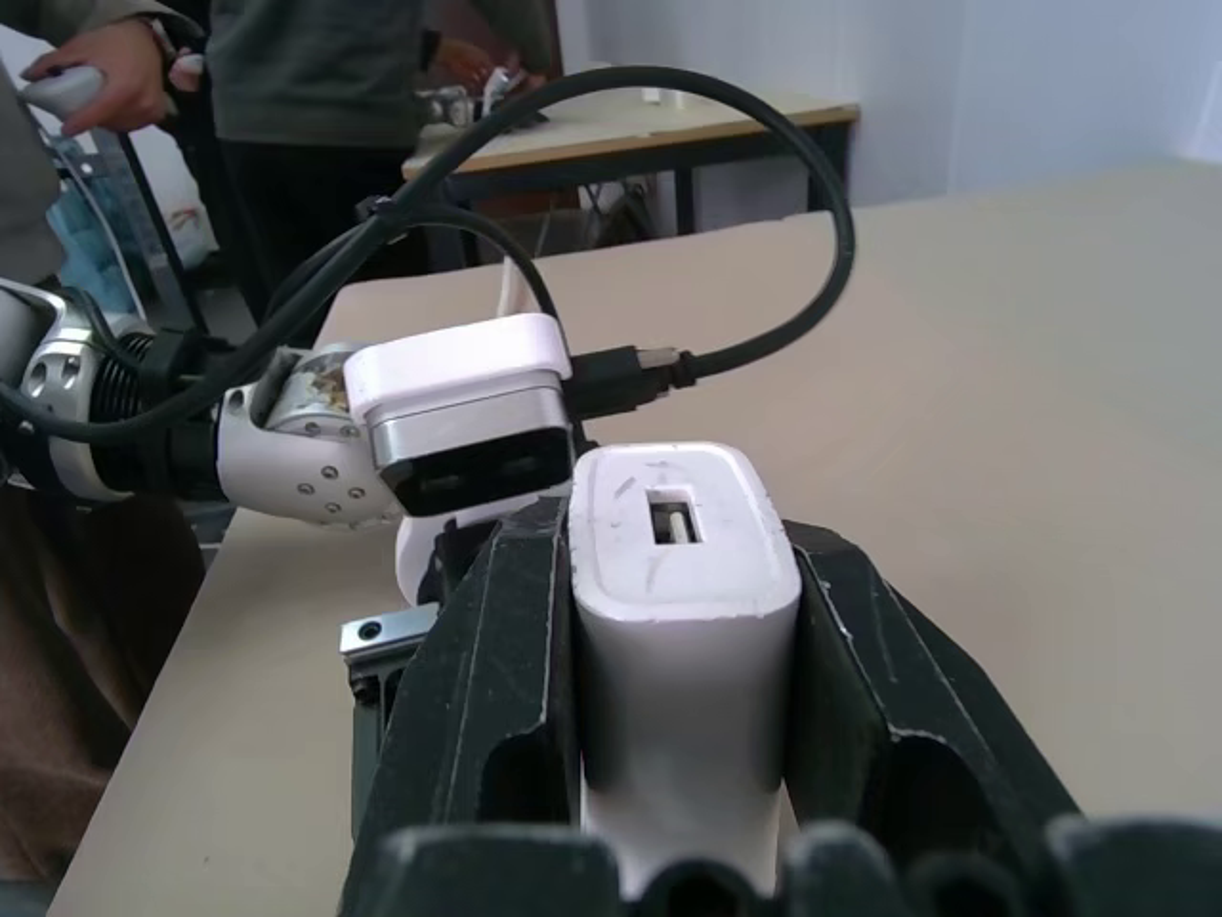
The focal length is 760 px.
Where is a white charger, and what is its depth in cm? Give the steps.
Position in the image: (684, 568)
Edges: (583, 671), (787, 665)
Size in the image = √((787 − 583)² + (671 − 665)²) = 204 px
True size ≈ 2.0 cm
Distance = focal length × true size ÷ size in the image = 760 × 2.0 ÷ 204 = 7.5 cm
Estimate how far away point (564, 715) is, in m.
0.063
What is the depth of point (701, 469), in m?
0.088
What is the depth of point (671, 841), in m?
0.083
